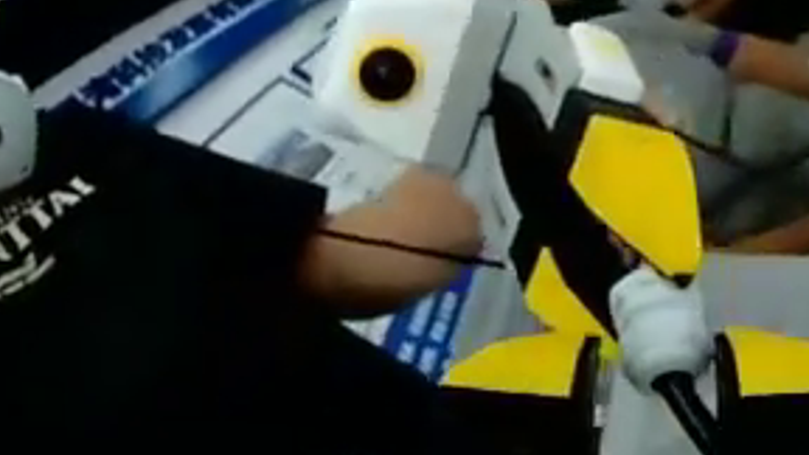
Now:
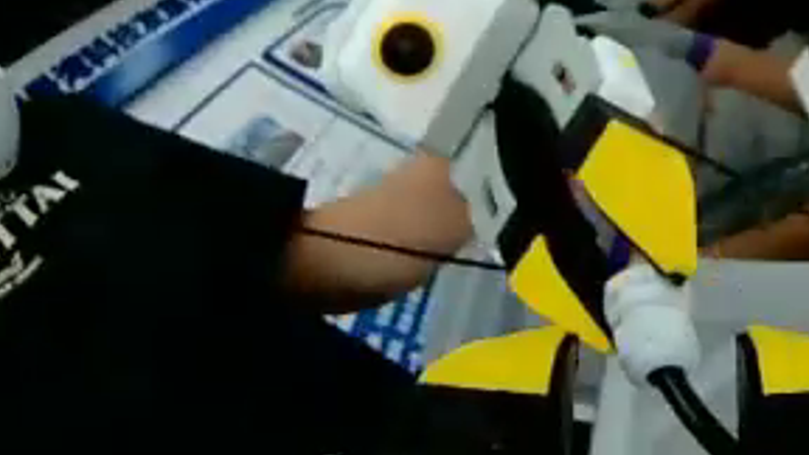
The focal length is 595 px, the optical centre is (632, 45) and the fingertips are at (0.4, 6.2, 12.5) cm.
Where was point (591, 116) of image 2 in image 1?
[575, 111]
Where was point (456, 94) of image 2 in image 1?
[447, 110]
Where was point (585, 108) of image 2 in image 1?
[569, 102]
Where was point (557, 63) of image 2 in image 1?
[539, 58]
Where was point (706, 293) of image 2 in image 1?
[720, 294]
